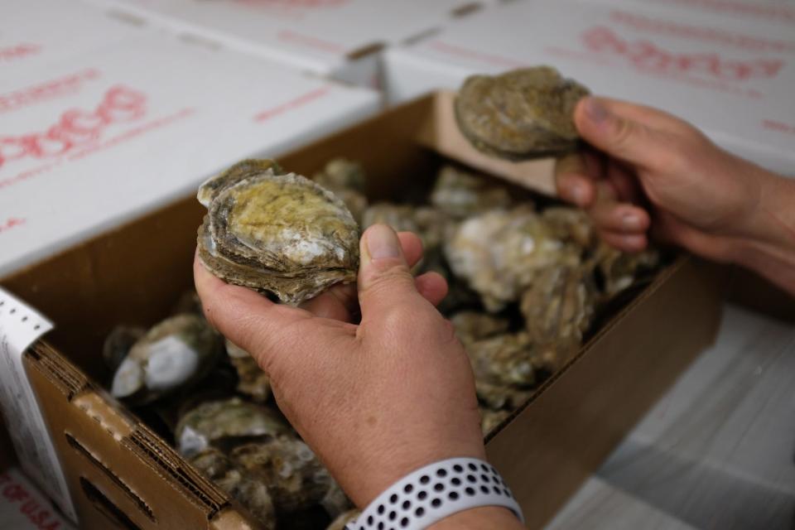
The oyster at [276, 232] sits 0.452 m from the camera.
